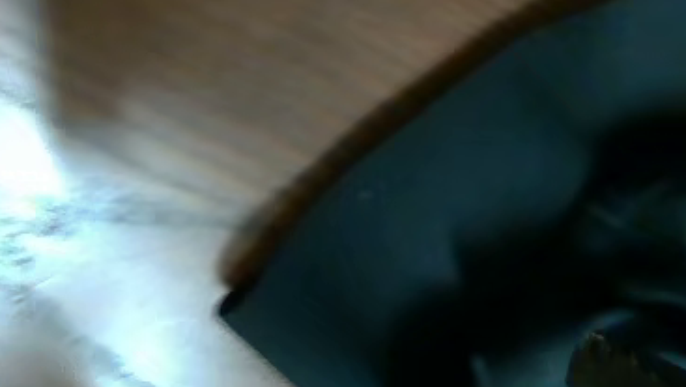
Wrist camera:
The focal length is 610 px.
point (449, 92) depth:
0.182m
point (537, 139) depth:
0.196m
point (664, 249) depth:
0.213m
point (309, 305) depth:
0.196m
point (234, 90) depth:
0.165m
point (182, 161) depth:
0.168m
